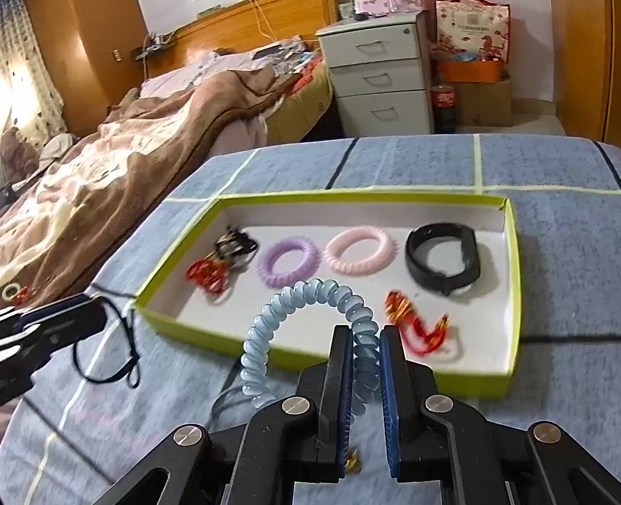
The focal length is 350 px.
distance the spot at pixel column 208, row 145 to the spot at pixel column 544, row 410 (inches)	33.5
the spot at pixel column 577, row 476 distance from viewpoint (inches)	1.7
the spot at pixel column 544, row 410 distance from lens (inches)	5.7
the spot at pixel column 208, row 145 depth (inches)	32.2
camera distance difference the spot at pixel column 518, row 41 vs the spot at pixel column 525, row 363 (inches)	41.8
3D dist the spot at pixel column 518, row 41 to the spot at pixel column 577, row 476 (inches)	72.5
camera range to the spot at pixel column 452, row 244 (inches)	10.1
